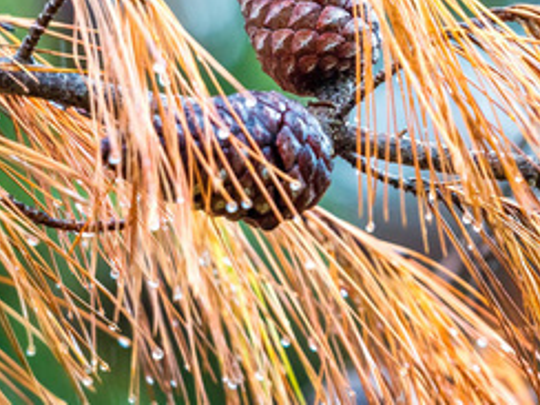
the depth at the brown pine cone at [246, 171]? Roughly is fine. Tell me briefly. Estimated at 440 millimeters.
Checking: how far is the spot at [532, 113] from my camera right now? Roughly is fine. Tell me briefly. 445 millimeters from the camera.
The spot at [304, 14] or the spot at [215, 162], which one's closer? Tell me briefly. the spot at [215, 162]
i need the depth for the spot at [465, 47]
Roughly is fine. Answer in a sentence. The depth is 465 millimeters.
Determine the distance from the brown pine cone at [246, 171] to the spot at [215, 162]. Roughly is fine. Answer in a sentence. They're about 12 millimeters apart.
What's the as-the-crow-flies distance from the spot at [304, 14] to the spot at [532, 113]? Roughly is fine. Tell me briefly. roughly 103 millimeters
